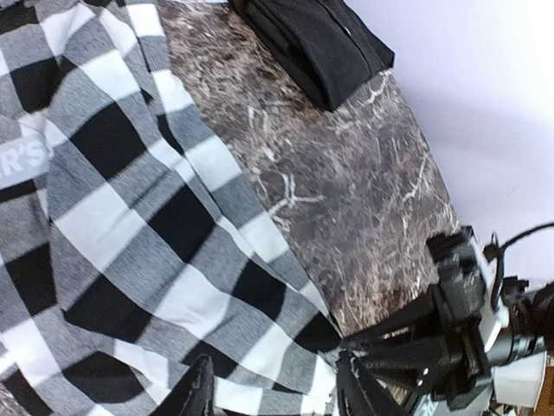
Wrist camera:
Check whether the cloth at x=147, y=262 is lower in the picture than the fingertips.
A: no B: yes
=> A
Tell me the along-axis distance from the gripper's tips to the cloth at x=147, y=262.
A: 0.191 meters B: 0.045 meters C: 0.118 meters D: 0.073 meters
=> D
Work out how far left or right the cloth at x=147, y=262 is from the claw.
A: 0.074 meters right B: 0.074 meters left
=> B
